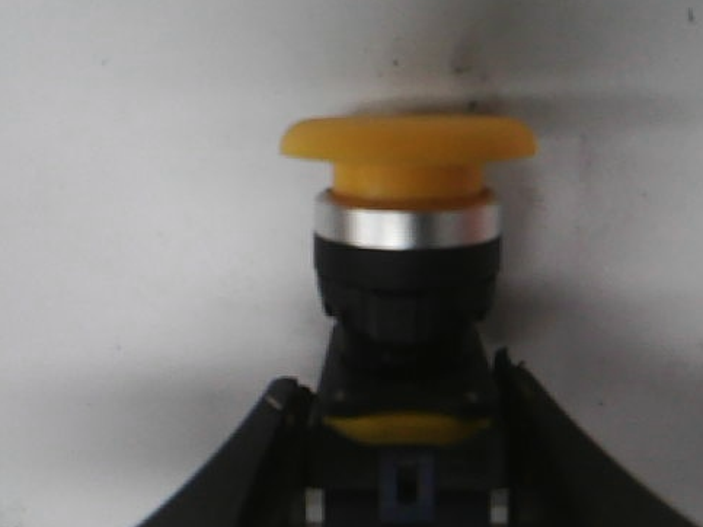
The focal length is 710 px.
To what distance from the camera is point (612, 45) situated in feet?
0.40

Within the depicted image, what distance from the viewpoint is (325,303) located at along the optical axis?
111 millimetres

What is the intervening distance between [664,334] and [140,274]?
10.1cm

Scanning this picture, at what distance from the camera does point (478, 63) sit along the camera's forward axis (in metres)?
0.12

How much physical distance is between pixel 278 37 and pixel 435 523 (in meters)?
0.09

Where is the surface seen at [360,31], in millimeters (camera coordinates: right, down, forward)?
(2, -41, 126)

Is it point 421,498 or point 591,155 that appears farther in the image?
point 591,155

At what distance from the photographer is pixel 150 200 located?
0.14m

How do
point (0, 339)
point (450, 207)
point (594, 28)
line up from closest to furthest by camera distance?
point (450, 207)
point (594, 28)
point (0, 339)

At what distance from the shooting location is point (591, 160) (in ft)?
0.42

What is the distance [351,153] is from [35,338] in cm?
8.4

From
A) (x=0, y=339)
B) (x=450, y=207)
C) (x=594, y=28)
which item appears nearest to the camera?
(x=450, y=207)

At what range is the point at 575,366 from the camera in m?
0.14

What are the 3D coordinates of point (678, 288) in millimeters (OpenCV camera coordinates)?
(61, 5, 131)

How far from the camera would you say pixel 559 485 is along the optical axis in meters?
0.08

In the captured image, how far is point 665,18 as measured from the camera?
0.12 metres

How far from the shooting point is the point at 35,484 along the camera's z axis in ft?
0.51

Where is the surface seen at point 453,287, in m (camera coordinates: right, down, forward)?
(0.015, 0.003, 0.102)

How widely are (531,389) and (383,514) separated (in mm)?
28

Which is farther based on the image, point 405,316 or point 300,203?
point 300,203

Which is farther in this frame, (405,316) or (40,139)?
(40,139)

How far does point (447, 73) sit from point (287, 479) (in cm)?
7.6

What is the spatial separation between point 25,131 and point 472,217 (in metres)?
0.09
